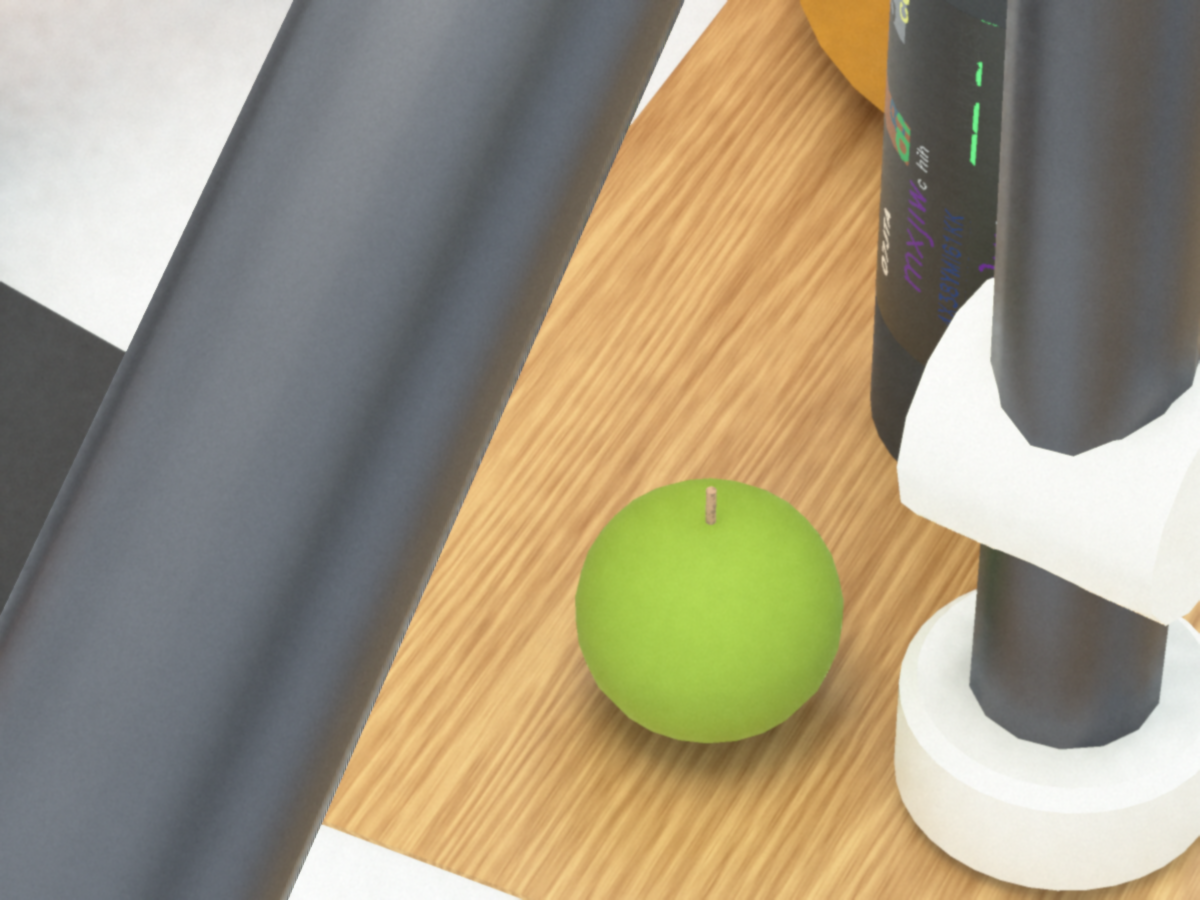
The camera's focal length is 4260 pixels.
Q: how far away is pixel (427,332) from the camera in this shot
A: roughly 51.4cm
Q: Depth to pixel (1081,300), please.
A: roughly 89.5cm
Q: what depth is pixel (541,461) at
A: roughly 111.6cm
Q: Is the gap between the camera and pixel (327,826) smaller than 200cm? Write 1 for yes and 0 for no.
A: 1
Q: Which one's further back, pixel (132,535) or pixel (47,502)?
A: pixel (47,502)
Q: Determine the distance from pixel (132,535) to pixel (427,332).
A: roughly 4.4cm
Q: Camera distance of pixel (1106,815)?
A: roughly 98.4cm
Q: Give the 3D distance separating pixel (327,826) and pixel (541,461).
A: roughly 13.6cm
